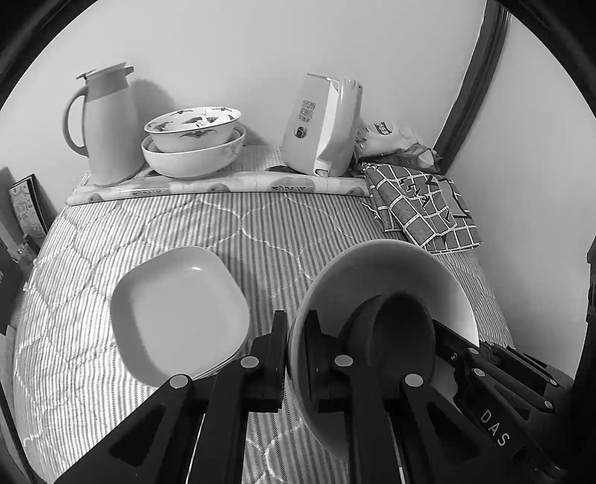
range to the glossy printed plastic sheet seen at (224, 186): 348 millimetres
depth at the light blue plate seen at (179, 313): 223 millimetres
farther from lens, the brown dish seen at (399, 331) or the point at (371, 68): the point at (371, 68)
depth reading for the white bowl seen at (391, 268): 132 millimetres
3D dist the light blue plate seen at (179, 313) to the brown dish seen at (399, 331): 214 millimetres
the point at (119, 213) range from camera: 298 millimetres
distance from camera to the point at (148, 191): 317 millimetres
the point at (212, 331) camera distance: 220 millimetres
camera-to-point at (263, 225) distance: 335 millimetres
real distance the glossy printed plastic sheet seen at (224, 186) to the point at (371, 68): 438 millimetres
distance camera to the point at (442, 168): 580 millimetres
